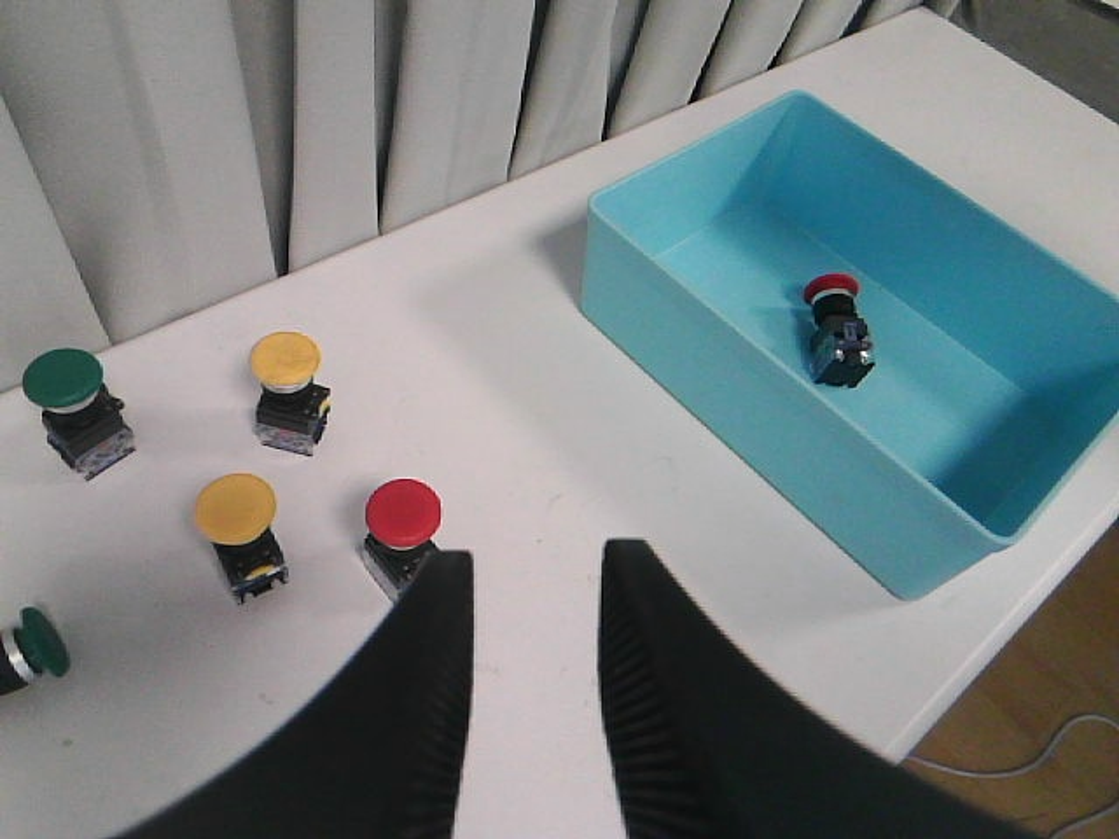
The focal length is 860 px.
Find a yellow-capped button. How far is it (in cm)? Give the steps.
Location: (235, 507)
Endpoints: (235, 474), (235, 544)
Span in the image = 544 − 474 = 70 px
Real span ≈ 3.6 cm
Depth = focal length × real span ÷ span in the image = 860 × 3.6 ÷ 70 = 44.2 cm
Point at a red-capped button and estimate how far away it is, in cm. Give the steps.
Location: (403, 507)
Endpoints: (366, 513), (439, 513)
Span in the image = 439 − 366 = 73 px
Real span ≈ 3.7 cm
Depth = focal length × real span ÷ span in the image = 860 × 3.7 ÷ 73 = 43.6 cm
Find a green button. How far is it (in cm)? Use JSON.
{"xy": [63, 376], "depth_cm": 45.6}
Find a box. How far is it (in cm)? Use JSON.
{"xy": [763, 228], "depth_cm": 72.0}
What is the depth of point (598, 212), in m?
0.553
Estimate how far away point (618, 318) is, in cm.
60.3
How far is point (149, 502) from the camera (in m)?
0.500
